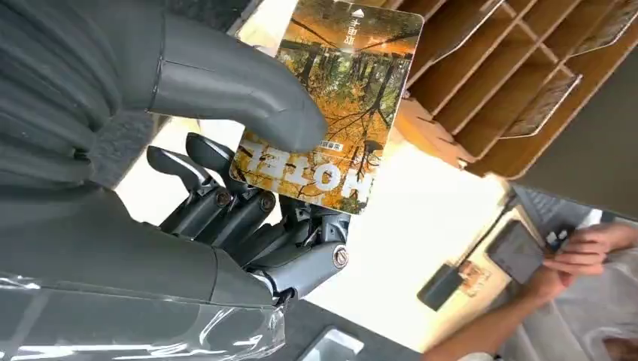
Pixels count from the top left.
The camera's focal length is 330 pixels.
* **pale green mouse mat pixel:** Not visible.
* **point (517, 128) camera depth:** 254 millimetres.
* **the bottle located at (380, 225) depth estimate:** Not in this picture.
